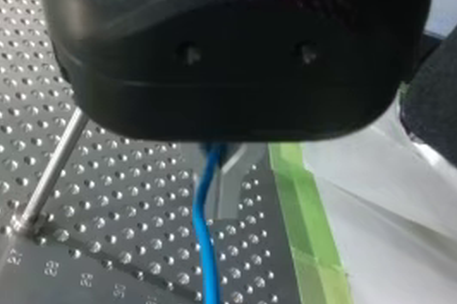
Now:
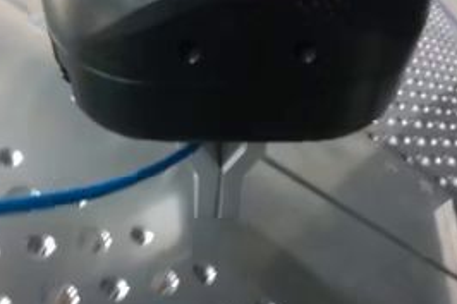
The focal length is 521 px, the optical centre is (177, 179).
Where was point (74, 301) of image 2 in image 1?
out of view
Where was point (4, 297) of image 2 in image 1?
out of view
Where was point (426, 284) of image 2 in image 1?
out of view
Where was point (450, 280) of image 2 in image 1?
out of view
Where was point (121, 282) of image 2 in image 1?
out of view
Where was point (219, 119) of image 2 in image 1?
on the gripper
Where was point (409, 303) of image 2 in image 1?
out of view
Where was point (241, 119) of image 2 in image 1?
on the gripper
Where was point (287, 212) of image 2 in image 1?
out of view
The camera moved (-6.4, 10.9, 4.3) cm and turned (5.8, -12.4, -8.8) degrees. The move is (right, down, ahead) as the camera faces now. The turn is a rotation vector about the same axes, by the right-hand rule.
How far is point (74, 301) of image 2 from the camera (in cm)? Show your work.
Match in image 1: out of view, so can't triangulate
Depth: about 11.6 cm
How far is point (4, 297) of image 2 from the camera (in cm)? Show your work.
Match in image 1: out of view, so can't triangulate
Depth: about 10.9 cm
